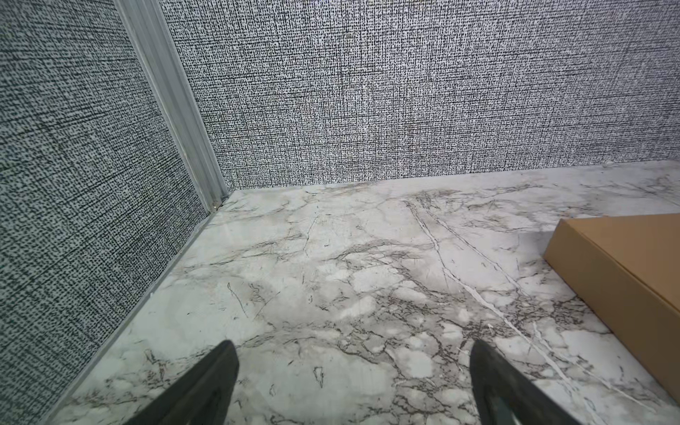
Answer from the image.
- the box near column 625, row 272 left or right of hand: right
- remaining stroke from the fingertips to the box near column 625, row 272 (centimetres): 9.0
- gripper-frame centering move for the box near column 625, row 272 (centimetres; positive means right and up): [22.4, -3.6]
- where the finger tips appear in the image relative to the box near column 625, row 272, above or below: below
